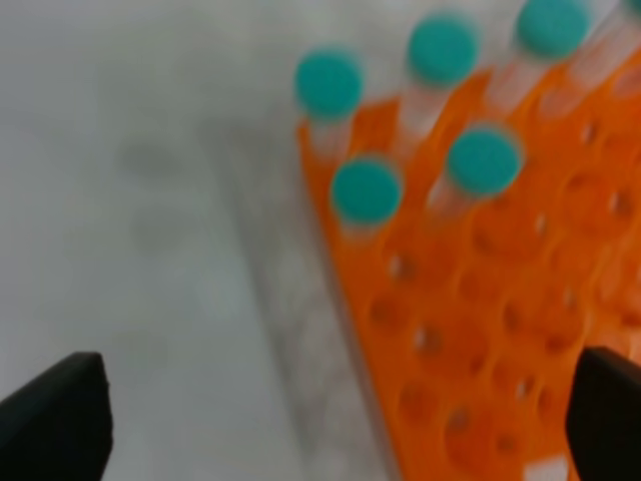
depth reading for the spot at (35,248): 244 millimeters
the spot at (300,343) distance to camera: 245 millimeters
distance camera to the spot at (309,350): 243 millimeters
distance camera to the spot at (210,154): 259 millimeters
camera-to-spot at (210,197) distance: 254 millimeters
